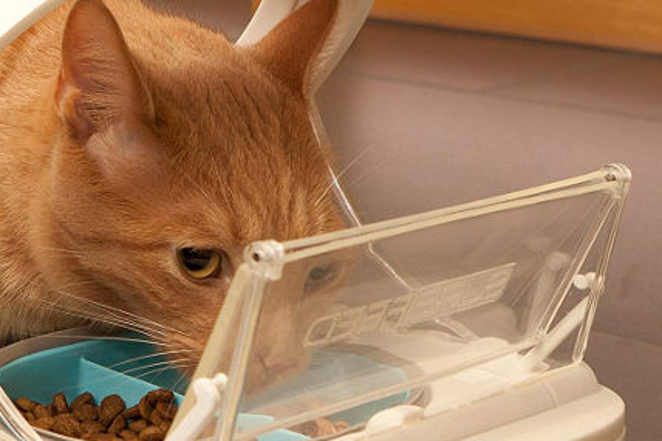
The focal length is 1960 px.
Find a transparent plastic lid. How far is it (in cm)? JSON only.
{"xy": [406, 310], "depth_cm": 73.2}
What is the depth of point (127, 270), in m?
0.812
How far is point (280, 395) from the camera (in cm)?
70.5
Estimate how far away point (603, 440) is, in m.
0.758
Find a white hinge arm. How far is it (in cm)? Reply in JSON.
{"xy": [184, 430], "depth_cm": 67.6}
